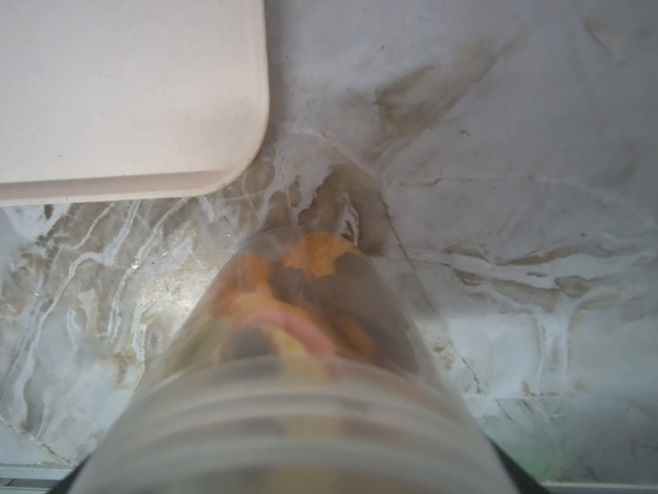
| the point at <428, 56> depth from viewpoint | 0.114 m |
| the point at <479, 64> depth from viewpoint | 0.116 m |
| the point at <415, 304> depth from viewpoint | 0.142 m |
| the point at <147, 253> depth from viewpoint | 0.129 m |
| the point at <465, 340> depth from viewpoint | 0.148 m |
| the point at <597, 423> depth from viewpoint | 0.163 m |
